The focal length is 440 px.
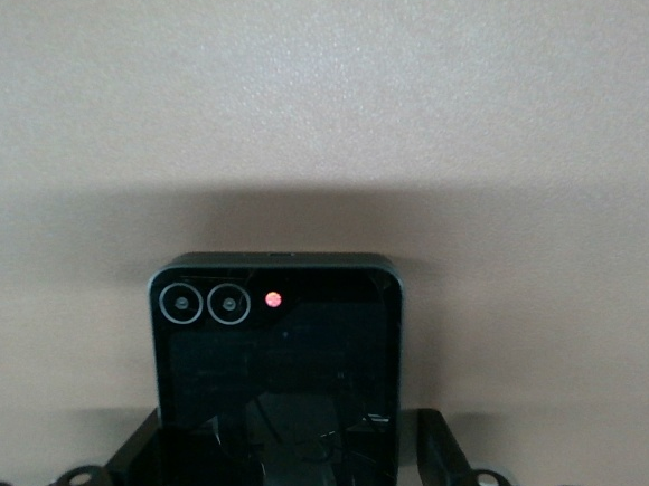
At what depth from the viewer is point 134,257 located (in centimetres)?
13.1

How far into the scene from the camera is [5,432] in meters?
0.143

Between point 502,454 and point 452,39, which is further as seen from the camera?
point 502,454

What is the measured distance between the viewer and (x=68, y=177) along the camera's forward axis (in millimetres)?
126

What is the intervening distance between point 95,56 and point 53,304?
0.075m

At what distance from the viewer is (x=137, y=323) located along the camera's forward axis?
0.135m

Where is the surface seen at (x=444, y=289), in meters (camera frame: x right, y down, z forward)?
(0.037, 0.014, 0.132)

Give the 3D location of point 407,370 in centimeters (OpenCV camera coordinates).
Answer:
(2.7, 4.1, 13.7)

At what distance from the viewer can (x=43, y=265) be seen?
132 mm

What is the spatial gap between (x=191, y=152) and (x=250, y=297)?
0.045 metres

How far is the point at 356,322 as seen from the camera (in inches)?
4.65

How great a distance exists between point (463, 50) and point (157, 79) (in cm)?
8.4

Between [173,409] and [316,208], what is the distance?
0.071 meters

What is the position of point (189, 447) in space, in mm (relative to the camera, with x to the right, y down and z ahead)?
(-40, 61, 126)

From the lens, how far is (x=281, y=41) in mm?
118

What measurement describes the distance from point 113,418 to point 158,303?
5.5 centimetres

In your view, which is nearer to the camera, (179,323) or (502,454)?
(179,323)

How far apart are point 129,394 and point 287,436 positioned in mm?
56

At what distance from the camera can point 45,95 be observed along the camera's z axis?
0.122 metres

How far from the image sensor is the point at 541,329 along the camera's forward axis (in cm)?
13.4
